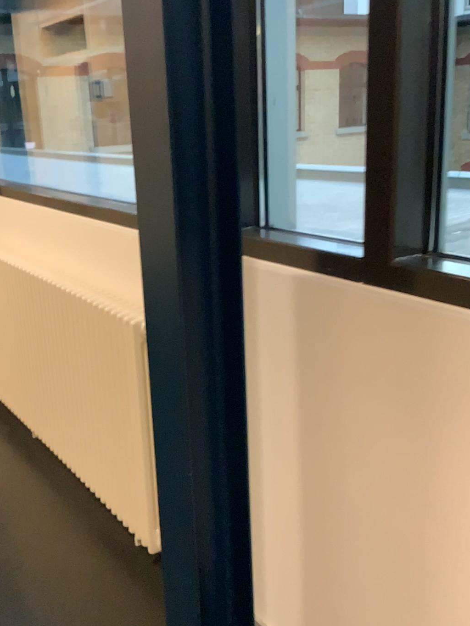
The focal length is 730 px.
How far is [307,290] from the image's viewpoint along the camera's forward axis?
1.56m

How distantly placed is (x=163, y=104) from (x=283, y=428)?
0.81 metres

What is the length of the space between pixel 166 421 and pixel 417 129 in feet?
2.55

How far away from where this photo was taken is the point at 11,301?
10.1 ft

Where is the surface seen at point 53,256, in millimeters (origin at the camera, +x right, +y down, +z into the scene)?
(-693, -216, 2770)

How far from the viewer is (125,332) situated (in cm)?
212

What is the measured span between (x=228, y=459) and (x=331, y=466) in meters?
0.23

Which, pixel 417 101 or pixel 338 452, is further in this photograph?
pixel 338 452

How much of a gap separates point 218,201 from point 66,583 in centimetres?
137

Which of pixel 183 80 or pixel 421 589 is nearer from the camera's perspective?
pixel 183 80

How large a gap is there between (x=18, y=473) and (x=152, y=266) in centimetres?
180

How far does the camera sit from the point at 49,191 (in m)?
2.89

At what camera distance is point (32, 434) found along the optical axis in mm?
3225

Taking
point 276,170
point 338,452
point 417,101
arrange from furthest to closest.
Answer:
point 276,170
point 338,452
point 417,101

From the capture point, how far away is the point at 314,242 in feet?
5.40

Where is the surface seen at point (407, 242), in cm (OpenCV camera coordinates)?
(32, -13, 139)

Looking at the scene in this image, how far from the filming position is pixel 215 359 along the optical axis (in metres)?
1.57

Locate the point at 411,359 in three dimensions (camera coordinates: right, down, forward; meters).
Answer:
(0.32, 0.08, 1.35)

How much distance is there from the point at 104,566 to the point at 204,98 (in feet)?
5.10

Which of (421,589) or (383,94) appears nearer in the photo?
(383,94)

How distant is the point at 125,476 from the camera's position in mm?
2325

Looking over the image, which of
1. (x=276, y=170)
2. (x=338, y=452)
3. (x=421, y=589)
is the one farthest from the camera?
(x=276, y=170)

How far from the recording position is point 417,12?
1.27 meters
